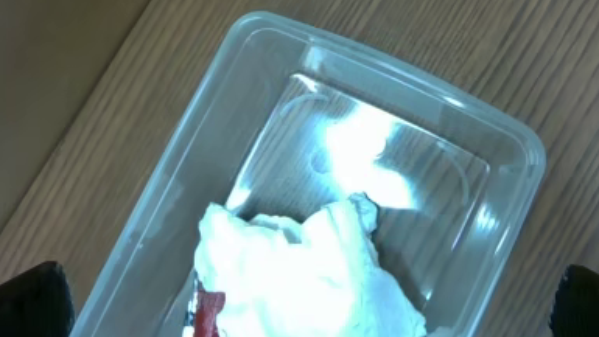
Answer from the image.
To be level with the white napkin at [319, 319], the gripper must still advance 15.9 cm.
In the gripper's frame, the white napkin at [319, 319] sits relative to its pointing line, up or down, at 18.0 cm down.
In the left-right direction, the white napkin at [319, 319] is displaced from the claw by 0.5 cm right.
